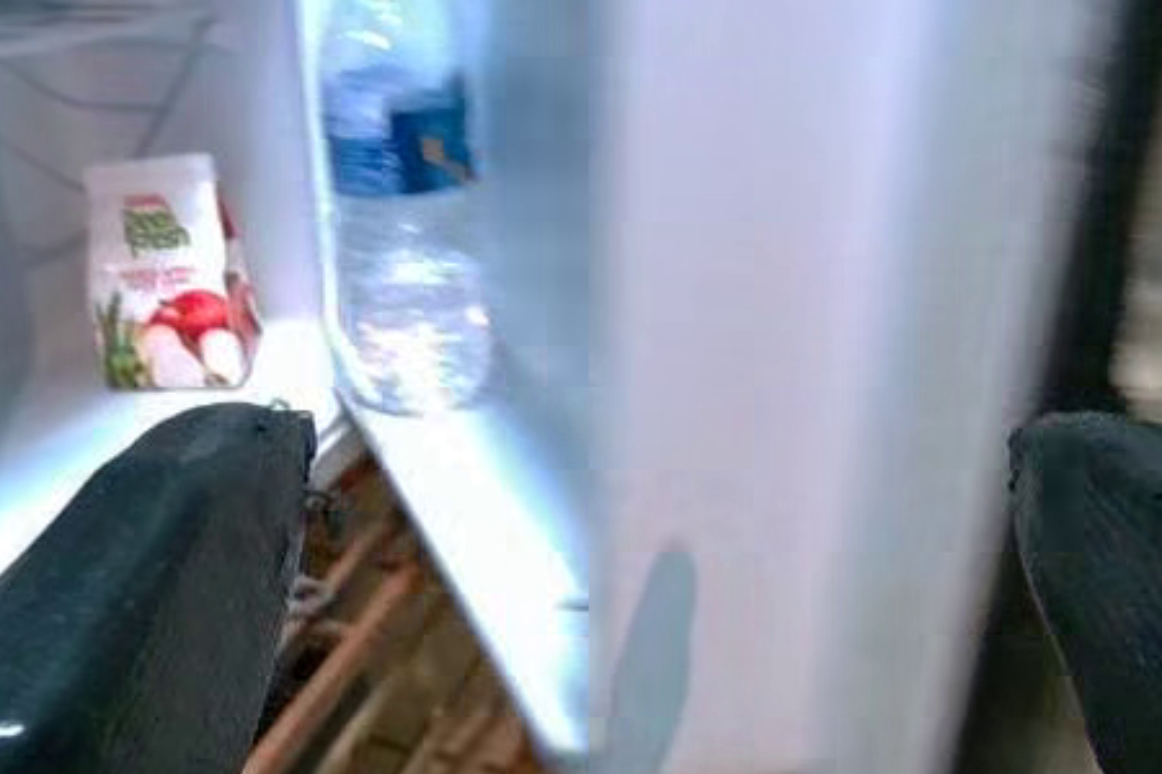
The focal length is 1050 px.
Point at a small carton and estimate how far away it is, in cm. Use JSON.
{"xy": [163, 269], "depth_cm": 53.6}
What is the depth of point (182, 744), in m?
0.071
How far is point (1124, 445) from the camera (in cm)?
8.6
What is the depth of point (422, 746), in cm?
64.0
